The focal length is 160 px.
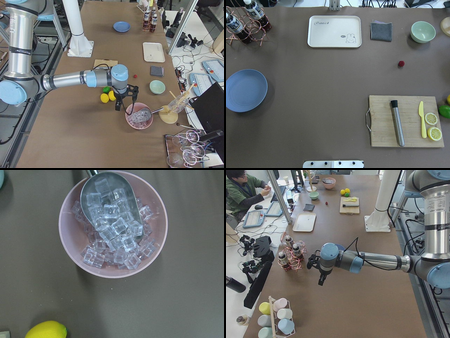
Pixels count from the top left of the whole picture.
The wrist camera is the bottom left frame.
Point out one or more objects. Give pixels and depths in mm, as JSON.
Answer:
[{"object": "pink ice bowl", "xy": [68, 223], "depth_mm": 324}]

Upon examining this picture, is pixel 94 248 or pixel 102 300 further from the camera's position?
pixel 102 300

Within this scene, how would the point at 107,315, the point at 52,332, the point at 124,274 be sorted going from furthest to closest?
the point at 107,315
the point at 52,332
the point at 124,274

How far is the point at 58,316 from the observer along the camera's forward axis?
0.381m

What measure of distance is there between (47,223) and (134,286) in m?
0.259

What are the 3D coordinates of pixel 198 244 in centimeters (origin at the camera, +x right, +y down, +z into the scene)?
(20.8, -2.2, 39.3)

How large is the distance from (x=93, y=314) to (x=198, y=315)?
0.249 m

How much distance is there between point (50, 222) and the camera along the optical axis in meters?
0.394

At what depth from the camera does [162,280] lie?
1.271 feet

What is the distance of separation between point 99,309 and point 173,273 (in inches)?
7.71

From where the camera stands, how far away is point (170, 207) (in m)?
0.397

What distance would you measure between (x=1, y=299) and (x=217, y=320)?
1.699 feet

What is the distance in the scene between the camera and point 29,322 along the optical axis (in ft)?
1.247

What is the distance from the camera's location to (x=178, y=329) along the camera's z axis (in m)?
0.381

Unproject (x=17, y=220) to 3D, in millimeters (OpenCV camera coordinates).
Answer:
(-232, -80, 394)

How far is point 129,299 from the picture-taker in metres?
0.385

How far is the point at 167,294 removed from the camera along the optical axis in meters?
0.386
